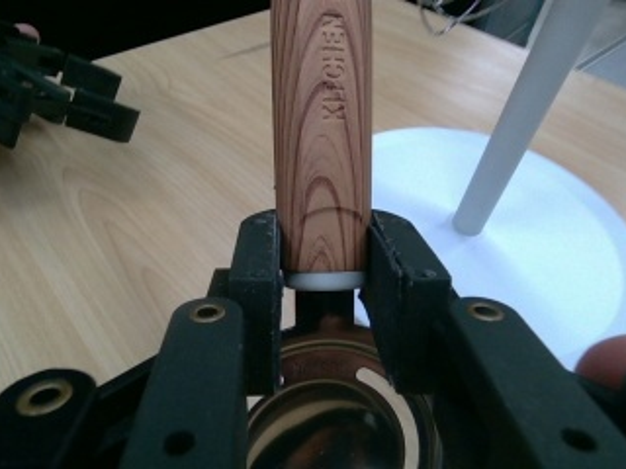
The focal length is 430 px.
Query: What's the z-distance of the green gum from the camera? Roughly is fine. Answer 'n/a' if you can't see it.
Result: n/a
